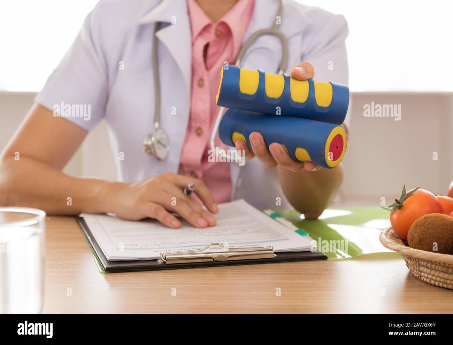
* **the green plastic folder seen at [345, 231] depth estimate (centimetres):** 88
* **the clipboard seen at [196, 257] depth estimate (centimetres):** 72
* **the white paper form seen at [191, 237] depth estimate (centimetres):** 80
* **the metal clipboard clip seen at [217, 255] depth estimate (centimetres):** 73
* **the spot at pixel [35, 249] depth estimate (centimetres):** 56
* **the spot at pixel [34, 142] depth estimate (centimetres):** 103
